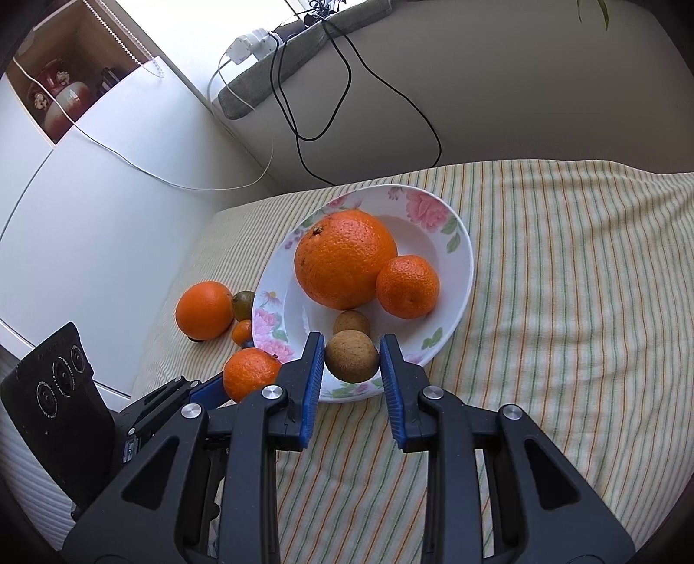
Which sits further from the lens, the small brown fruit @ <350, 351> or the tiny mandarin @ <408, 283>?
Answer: The tiny mandarin
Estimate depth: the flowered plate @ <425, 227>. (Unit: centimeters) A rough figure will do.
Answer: 19 cm
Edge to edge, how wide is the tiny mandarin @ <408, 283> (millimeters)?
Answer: 37 mm
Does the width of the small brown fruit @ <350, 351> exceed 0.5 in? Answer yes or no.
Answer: Yes
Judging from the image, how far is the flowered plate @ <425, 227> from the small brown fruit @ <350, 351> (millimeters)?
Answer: 114 mm
